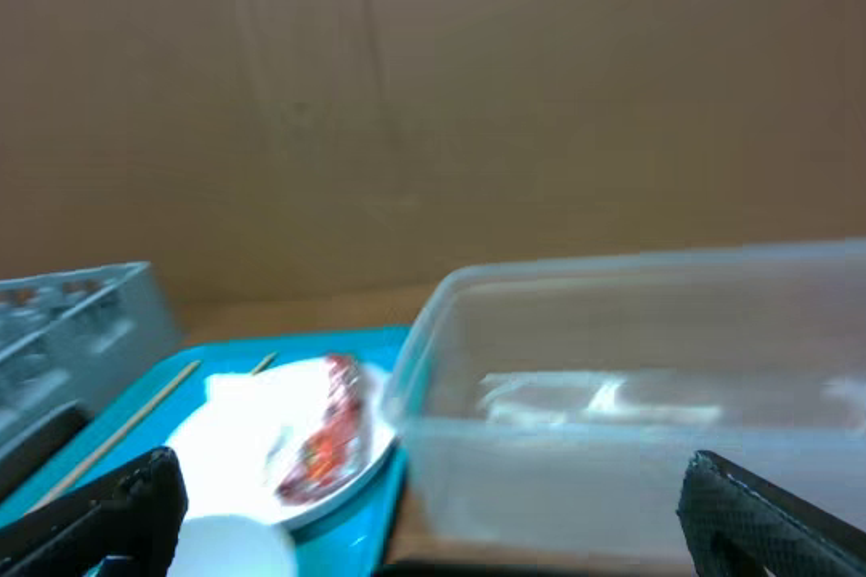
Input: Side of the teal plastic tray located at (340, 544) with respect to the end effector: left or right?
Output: Left
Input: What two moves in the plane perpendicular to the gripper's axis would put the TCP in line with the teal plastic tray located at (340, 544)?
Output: Left 5.6 centimeters, down 20.5 centimeters
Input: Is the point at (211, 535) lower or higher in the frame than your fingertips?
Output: Lower
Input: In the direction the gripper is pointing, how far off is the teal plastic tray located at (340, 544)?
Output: 15.2 centimeters
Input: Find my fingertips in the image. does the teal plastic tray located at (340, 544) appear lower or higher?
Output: Lower
